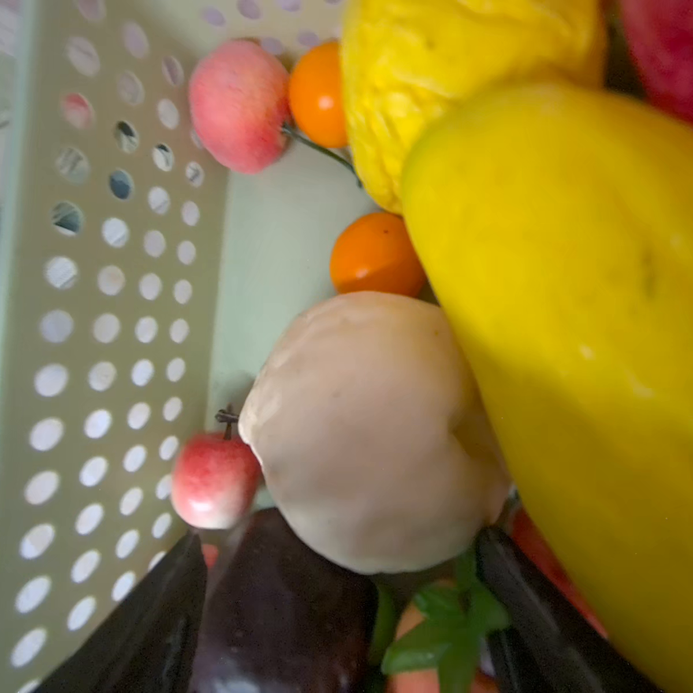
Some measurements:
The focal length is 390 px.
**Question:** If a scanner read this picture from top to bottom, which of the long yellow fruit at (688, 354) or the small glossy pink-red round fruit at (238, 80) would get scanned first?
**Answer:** the small glossy pink-red round fruit

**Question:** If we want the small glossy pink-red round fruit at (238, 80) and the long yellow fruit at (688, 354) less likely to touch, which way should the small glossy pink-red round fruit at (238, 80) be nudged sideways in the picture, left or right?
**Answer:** left

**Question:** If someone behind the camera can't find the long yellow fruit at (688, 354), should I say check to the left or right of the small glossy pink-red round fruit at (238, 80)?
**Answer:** right

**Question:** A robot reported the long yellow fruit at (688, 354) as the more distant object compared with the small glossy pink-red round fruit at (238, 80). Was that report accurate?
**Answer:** no

